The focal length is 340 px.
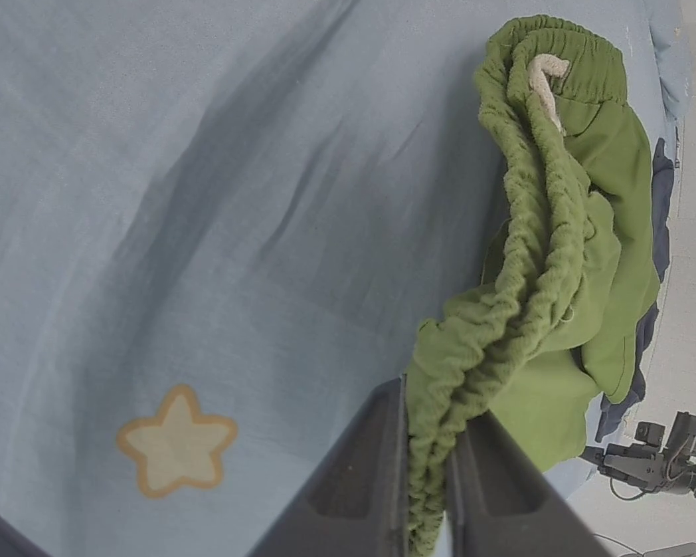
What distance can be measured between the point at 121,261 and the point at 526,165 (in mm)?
110

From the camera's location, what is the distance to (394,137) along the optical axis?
0.378 feet

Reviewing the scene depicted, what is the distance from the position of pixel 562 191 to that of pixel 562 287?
0.091 feet

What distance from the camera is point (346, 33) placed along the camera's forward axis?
0.304 ft

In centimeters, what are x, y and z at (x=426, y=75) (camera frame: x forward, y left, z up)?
(11.6, -2.8, 7.8)

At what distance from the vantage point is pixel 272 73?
0.085 m

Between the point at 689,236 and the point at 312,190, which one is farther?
the point at 689,236

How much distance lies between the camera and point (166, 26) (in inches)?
2.62

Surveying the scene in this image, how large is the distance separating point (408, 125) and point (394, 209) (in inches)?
1.25

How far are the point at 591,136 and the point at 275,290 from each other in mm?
146

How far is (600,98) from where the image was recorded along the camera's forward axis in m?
0.112

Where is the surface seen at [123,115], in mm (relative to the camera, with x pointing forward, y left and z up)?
(69, 54, 34)

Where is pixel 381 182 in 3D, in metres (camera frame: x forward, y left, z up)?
(0.117, -0.011, 0.033)

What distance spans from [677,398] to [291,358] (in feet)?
3.411

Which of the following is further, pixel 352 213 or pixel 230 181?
pixel 352 213

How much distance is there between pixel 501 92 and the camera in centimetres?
10.3

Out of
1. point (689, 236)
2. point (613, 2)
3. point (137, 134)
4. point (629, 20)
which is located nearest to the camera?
point (137, 134)

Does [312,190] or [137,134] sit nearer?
[137,134]

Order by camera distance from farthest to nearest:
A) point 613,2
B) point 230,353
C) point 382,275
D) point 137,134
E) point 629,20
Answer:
1. point 629,20
2. point 613,2
3. point 382,275
4. point 230,353
5. point 137,134

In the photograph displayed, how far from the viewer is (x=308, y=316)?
0.373 feet

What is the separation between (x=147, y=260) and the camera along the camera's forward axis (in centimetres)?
8.2

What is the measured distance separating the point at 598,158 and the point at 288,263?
0.144m

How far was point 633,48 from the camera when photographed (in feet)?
1.059
